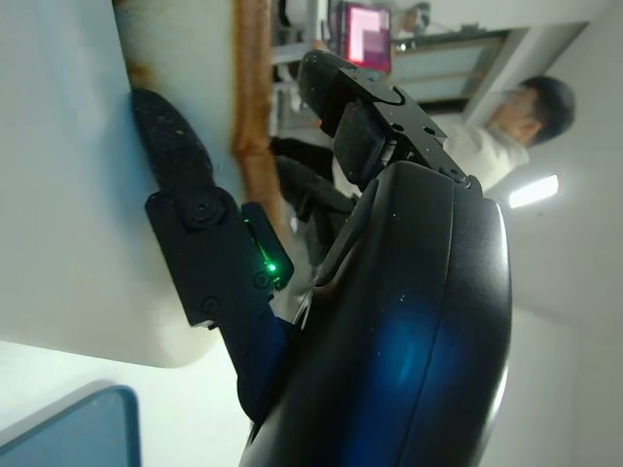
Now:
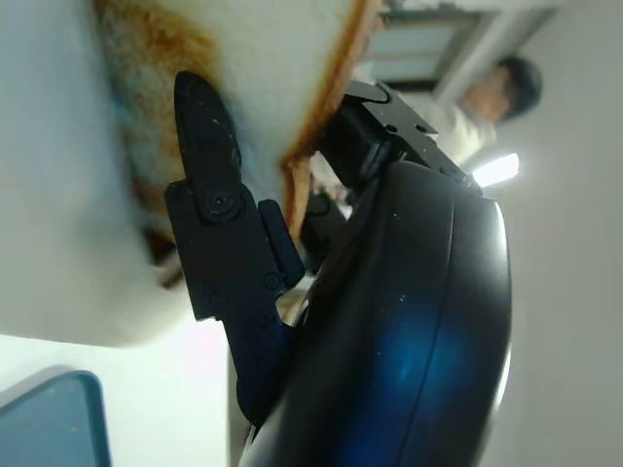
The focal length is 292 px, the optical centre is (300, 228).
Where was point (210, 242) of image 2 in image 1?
moved
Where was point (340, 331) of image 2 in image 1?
on the gripper
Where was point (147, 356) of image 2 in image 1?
[178, 374]
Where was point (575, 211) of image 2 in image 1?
[620, 233]
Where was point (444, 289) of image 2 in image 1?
on the gripper
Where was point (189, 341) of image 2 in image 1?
[216, 362]
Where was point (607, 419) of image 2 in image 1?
out of view
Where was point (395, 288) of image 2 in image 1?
on the gripper
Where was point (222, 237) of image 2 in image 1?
moved
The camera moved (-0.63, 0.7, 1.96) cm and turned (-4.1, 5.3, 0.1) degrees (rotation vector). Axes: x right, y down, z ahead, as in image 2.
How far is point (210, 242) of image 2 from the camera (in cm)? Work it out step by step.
Same point in image 1: it moved, so can't triangulate
Depth by eye ~ 7.5 cm
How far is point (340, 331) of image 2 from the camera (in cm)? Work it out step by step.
Same point in image 1: it moves with the camera, so can't triangulate
Depth by eye ~ 5.6 cm
